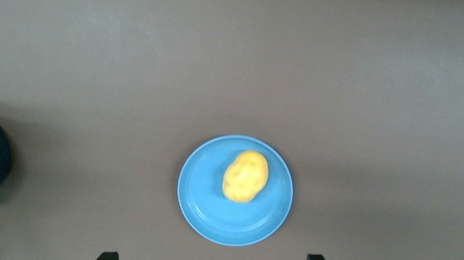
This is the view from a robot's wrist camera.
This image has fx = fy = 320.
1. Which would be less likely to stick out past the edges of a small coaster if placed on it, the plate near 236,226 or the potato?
the potato
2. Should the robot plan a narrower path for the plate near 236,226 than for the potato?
no
